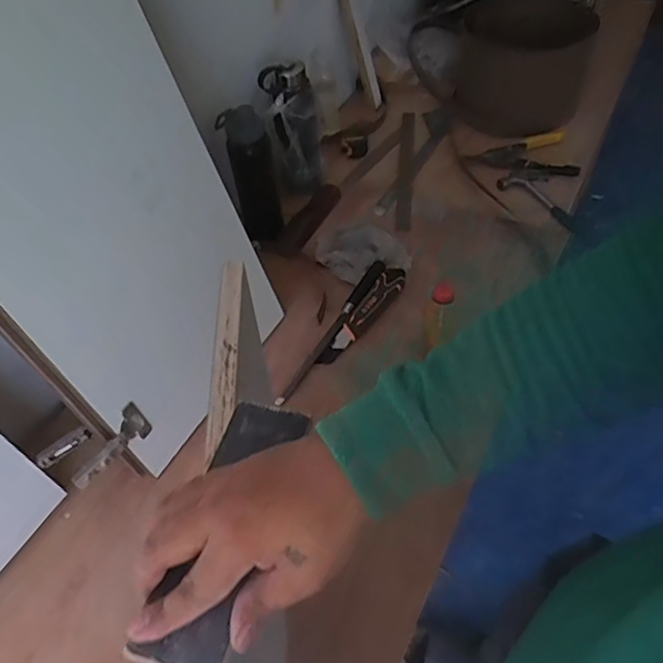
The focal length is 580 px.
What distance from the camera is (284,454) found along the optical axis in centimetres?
36.3

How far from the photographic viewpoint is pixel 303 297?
3.432 feet

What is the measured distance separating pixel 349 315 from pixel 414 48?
34.48 inches

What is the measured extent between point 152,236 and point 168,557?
593 millimetres

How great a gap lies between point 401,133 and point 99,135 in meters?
0.84

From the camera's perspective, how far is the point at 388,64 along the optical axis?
1502mm

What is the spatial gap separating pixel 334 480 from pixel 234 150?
0.83 metres

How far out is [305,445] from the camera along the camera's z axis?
36.4 centimetres

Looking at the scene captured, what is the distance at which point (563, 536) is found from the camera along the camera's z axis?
4.347 feet

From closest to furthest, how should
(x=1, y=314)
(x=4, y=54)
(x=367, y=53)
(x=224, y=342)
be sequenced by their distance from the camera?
(x=224, y=342) → (x=1, y=314) → (x=4, y=54) → (x=367, y=53)

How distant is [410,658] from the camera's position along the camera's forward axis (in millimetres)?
1236

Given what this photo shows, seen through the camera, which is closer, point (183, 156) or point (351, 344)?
point (183, 156)

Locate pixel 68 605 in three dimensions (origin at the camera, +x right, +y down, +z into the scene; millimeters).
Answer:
(-332, 347, 735)

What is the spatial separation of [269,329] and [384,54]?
0.90 m

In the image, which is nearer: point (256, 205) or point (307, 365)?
point (307, 365)

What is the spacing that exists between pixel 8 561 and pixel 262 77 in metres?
0.90

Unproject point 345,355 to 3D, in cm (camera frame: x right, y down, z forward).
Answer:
(2.3, 4.0, 96.9)

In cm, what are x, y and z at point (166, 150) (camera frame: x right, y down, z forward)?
(-22.3, -24.4, 78.4)

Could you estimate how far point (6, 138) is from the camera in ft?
2.40

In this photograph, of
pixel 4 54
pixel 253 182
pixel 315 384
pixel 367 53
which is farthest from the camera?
pixel 367 53

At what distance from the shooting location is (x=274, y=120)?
1.14 m

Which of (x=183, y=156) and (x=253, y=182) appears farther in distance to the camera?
(x=253, y=182)

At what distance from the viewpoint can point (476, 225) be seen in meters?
1.12
